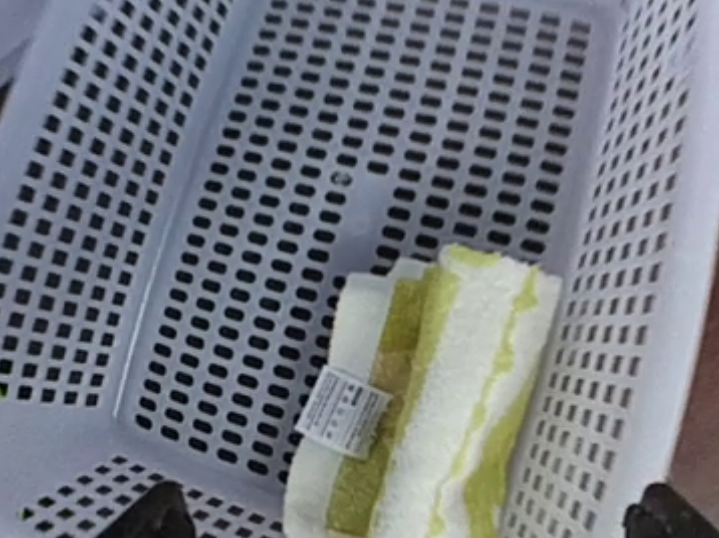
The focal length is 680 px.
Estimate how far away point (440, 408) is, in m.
0.215
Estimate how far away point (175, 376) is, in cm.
30.0
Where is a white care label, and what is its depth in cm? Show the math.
Location: (342, 410)
Edges: (310, 398), (376, 429)
Span in pixels = √((376 − 310)² + (429 − 398)²) = 73 px
Real span ≈ 2.9 cm
Distance from the camera = focal length × real span / span in pixels = 680 × 2.9 / 73 = 27.0 cm
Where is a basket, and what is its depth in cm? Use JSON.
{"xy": [356, 33], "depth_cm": 33.1}
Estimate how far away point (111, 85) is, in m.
0.279
